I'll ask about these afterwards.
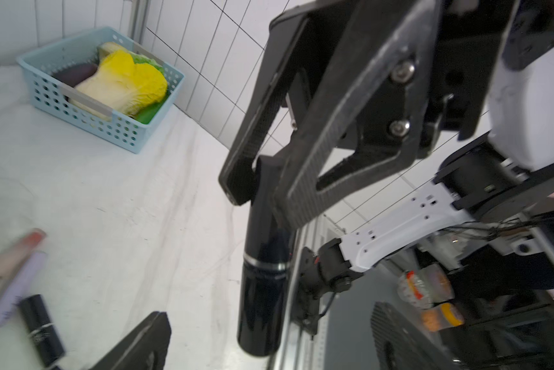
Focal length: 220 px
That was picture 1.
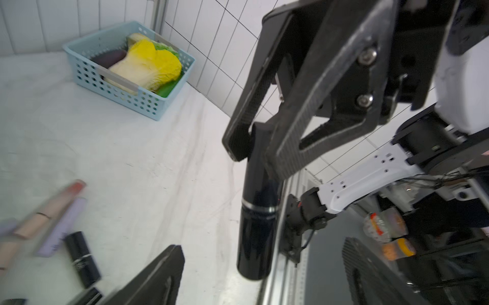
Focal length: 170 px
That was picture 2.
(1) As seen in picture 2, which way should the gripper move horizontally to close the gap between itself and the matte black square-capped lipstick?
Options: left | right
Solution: left
